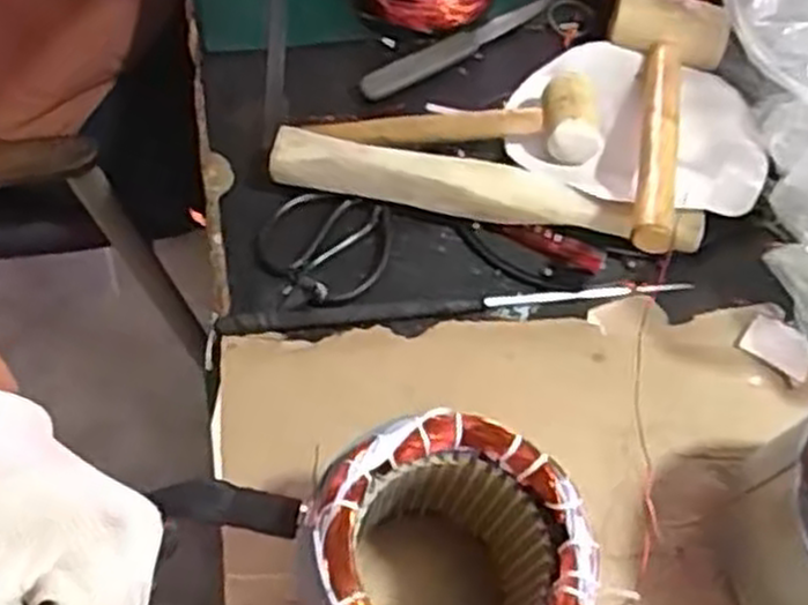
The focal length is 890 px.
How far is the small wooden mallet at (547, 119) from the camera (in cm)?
72.8
